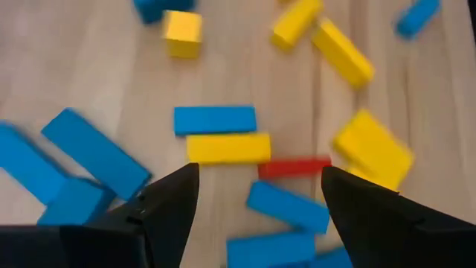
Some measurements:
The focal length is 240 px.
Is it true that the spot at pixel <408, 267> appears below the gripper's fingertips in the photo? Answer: Yep.
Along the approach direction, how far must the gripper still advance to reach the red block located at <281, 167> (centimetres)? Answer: Roughly 9.5 centimetres ahead of the tips.
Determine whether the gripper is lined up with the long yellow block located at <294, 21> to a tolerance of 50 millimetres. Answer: Nope.
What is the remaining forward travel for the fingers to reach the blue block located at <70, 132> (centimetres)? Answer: Approximately 8.8 centimetres.
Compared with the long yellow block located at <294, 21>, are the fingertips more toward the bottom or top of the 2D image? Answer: The fingertips are nearer the bottom of the 2D image than the long yellow block located at <294, 21>.
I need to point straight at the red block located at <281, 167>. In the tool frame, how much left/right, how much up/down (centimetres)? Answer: Go 2.6 centimetres right and 4.4 centimetres down.
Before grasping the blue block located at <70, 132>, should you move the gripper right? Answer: Nope.
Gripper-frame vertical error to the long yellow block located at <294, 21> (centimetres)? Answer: It's 8.3 centimetres up.
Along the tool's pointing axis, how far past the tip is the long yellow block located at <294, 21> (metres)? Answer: Approximately 0.191 metres.
